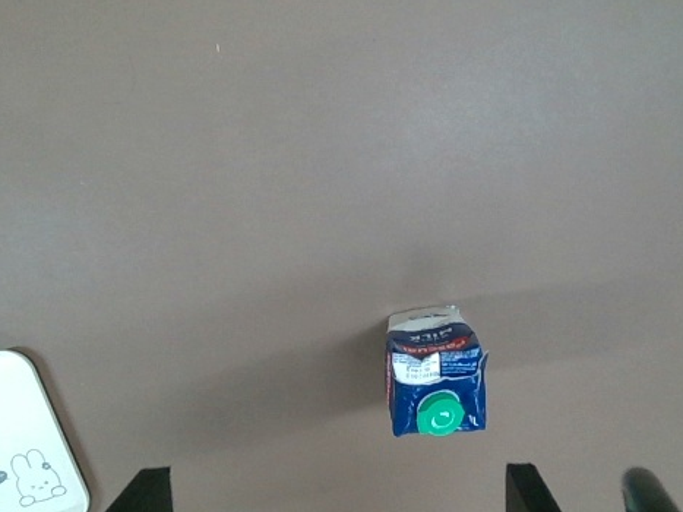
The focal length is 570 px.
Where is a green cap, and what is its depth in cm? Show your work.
Pixel: (439, 416)
Opposite edges: (417, 413), (464, 413)
Apparent size = 464 - 417 = 47 px
Physical size: about 3.4 cm
Distance from the camera = focal length * physical size / apparent size = 570 * 3.4 / 47 = 41.2 cm
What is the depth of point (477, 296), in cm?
59.7
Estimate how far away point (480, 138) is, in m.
0.572
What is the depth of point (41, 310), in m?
0.624
